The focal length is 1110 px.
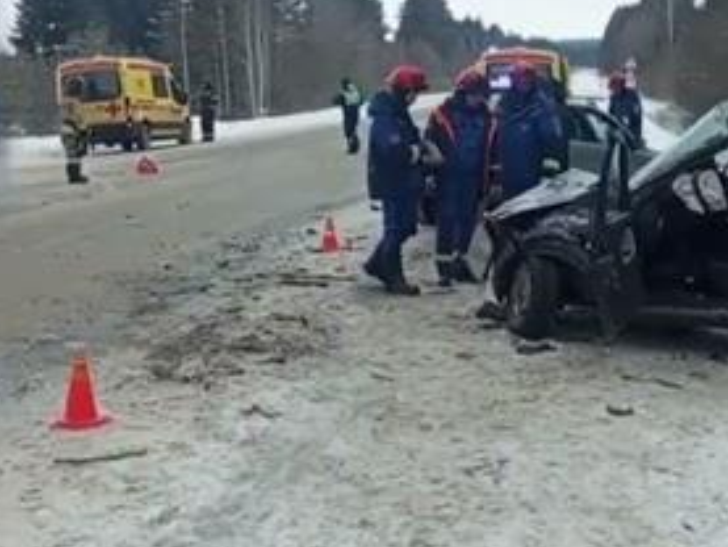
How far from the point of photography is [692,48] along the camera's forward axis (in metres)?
42.6

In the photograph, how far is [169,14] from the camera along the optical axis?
73313mm

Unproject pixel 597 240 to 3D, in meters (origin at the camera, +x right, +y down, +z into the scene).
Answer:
(1.53, -0.22, 7.48)

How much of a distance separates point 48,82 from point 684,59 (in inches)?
1171

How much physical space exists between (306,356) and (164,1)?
7358 cm

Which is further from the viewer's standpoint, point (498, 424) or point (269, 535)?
point (498, 424)

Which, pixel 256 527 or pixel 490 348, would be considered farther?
pixel 490 348

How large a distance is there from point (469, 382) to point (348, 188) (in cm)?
1251

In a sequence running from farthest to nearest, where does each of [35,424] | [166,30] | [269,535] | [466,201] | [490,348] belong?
1. [166,30]
2. [466,201]
3. [490,348]
4. [35,424]
5. [269,535]

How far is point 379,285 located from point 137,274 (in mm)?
2491

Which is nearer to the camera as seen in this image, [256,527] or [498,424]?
[256,527]

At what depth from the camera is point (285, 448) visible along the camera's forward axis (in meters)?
5.47

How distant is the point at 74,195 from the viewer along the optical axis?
18.0m

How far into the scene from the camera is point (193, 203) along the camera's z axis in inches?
661

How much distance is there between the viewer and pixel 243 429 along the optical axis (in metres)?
5.75

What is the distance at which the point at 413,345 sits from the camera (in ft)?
25.1

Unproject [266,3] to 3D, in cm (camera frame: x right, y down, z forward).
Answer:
(-653, -1811, 7349)

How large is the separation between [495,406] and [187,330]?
111 inches

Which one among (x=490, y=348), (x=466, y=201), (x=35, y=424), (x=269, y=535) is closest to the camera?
(x=269, y=535)

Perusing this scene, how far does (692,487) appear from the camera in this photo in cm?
507

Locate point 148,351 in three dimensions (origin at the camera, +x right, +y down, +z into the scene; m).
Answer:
(-1.47, 0.53, 7.56)

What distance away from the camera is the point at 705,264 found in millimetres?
7706

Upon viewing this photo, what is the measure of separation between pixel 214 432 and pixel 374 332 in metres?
2.54
